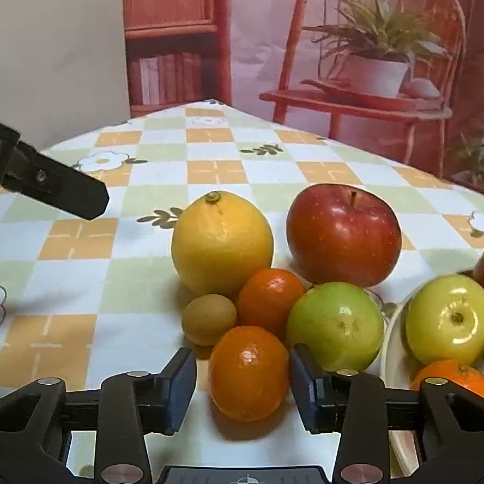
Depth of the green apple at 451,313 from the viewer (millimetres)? 167 millimetres.
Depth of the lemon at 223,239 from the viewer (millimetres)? 198 millimetres.
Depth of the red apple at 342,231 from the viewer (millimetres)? 211 millimetres.
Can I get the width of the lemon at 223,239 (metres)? 0.05 metres.
